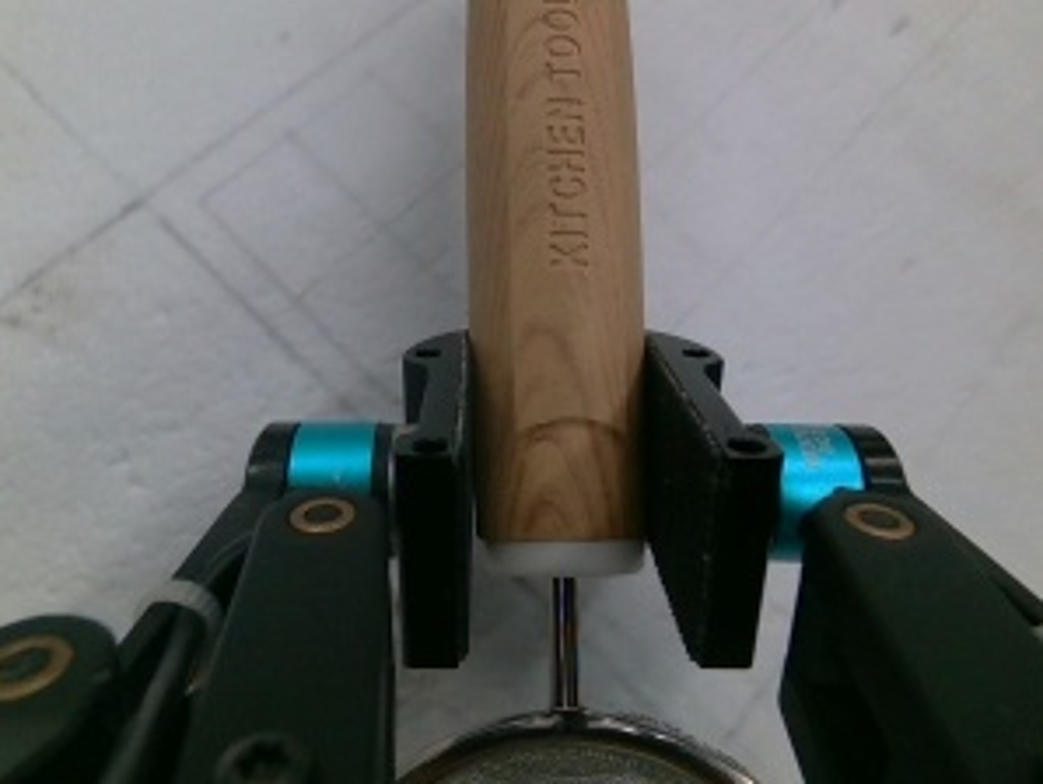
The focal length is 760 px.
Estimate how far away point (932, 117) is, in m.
0.159
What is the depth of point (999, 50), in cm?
16.7
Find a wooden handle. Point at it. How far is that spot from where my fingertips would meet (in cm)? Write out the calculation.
Where the fingertips would meet: pixel (547, 414), depth: about 11.4 cm
Wooden handle: pixel (551, 117), depth: about 9.1 cm
Ahead = object depth - fingertip depth = 9.1 - 11.4 = -2.3 cm
Right of the fingertips: about -0.1 cm
Down from the fingertips: about -3.7 cm
Distance = sqrt(ahead^2 + right^2 + down^2) = sqrt((-2.3)^2 + (-0.1)^2 + (-3.7)^2) = 4.4 cm
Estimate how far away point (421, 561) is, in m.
0.072
